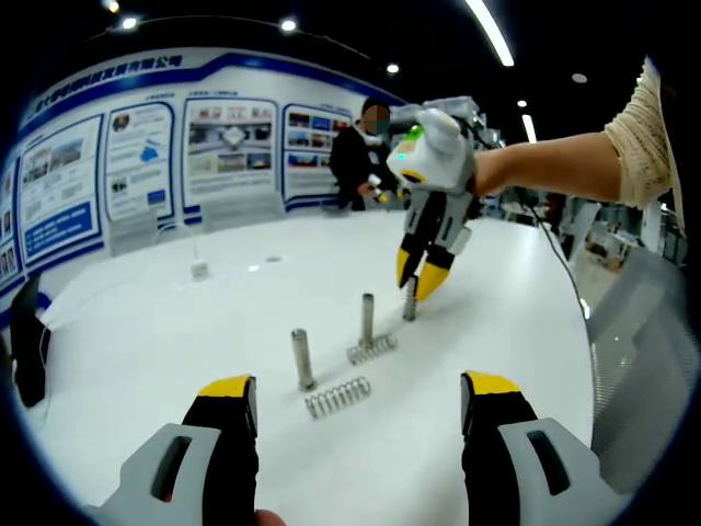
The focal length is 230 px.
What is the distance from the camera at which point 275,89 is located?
172.1cm

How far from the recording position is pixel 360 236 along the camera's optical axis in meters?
0.739

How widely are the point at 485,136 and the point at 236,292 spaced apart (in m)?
2.986

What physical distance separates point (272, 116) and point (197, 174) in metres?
0.916

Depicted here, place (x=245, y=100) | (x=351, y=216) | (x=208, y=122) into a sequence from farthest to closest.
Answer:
(x=245, y=100) → (x=208, y=122) → (x=351, y=216)

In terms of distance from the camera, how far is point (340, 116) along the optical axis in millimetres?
2348

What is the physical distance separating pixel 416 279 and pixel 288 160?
7.477ft

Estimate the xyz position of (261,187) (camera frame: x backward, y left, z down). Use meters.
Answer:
(-2.010, 0.893, -0.775)

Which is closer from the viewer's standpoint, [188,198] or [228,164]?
[188,198]

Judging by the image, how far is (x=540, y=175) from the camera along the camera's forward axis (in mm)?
197

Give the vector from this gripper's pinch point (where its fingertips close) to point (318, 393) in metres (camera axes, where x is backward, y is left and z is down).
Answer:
(-0.056, 0.034, 0.046)

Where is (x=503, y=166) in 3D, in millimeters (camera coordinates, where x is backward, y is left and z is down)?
(-205, -169, -117)

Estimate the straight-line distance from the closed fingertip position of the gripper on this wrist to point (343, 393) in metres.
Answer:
0.071

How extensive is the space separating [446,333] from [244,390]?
229 mm

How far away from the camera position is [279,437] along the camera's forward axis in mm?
128

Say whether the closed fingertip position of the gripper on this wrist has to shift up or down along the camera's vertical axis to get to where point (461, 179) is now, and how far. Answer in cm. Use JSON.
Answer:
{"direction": "up", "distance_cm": 14.7}

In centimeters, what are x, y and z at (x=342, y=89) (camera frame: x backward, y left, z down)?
(-221.3, 14.6, -218.5)

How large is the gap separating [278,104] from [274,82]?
0.892 feet

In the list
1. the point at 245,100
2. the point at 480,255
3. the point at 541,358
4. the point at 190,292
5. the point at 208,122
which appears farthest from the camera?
the point at 245,100

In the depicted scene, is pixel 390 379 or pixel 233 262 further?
pixel 233 262

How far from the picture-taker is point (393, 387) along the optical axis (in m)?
0.179

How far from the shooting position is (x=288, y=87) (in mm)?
1799

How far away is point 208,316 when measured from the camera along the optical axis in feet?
0.890

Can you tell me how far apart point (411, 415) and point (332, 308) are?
0.185 metres

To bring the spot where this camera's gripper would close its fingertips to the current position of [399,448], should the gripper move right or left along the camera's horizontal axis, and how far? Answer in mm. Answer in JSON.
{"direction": "right", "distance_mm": 27}

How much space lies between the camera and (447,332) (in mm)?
252

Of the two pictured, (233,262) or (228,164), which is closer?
(233,262)
